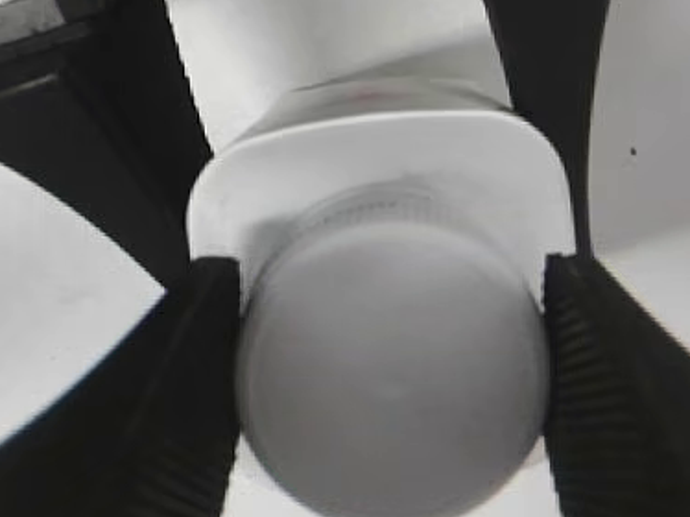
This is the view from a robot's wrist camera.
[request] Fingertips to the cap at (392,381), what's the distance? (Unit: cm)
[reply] 2.3 cm
